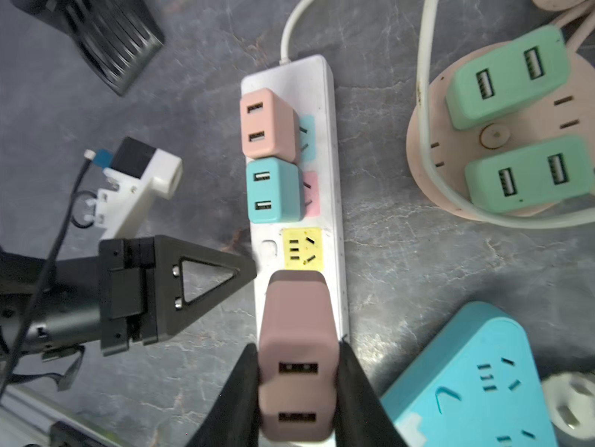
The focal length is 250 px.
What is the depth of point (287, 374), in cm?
7.7
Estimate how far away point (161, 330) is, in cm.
16.5
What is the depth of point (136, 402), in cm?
32.1
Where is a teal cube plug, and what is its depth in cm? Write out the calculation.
Position in the image: (543, 173)
Opposite edges: (523, 147), (537, 204)
Size in the image = √((537 - 523)² + (204 - 147)²) = 59 px
Actual size ≈ 2.6 cm
Distance from the camera = focal length · actual size / size in the image = 250 · 2.6 / 59 = 11.0 cm
